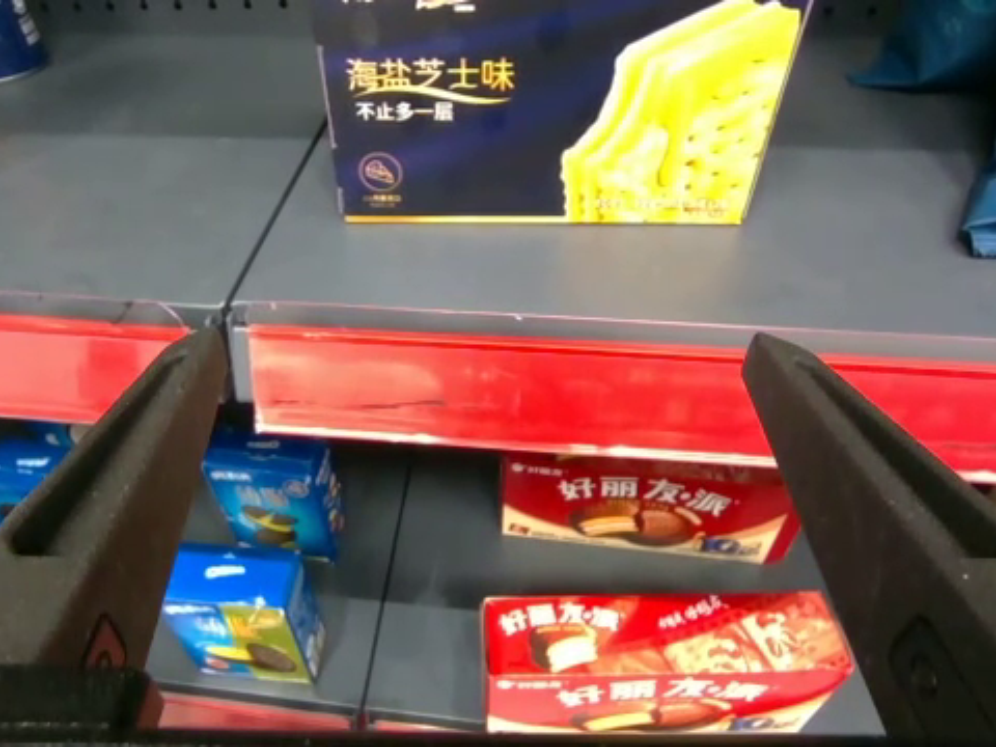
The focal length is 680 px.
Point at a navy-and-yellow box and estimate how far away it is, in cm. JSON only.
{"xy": [530, 111], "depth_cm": 27.7}
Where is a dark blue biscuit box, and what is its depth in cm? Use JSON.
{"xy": [239, 602], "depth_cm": 50.7}
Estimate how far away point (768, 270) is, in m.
0.280
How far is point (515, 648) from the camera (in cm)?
48.9
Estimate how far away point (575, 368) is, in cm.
25.2
